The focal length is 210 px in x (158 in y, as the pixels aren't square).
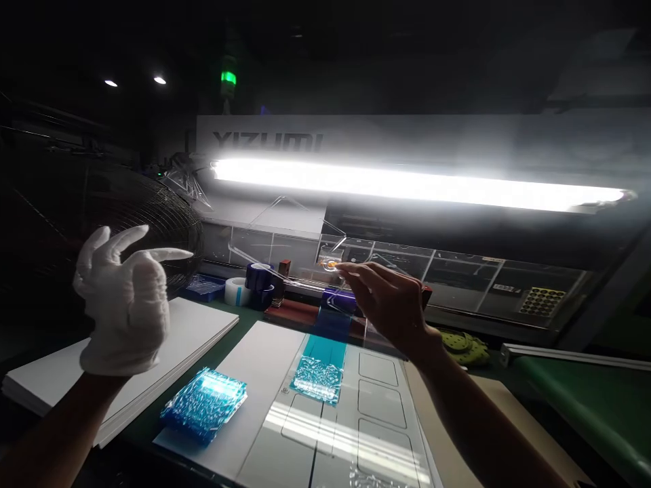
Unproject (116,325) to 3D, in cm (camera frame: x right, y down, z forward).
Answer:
(-15.4, 8.0, 13.3)

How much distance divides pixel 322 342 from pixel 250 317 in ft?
1.014

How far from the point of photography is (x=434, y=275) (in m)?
0.925

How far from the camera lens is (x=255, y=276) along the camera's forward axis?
0.906 m

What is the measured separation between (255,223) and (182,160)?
463mm

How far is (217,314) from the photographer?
0.807 meters

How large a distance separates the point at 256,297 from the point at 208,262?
0.359 meters

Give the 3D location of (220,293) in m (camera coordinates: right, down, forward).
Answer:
(-0.512, 0.322, 0.960)

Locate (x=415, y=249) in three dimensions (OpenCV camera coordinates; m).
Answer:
(0.349, 0.030, 0.907)

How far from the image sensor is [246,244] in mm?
977

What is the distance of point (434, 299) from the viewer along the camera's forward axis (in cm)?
94.0

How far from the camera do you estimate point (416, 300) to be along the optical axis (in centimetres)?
21.7

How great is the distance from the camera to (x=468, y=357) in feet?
2.836

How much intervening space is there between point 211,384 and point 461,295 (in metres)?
0.949

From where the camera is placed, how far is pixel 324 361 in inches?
27.67

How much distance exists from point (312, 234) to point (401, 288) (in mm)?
737

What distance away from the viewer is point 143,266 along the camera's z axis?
135 millimetres
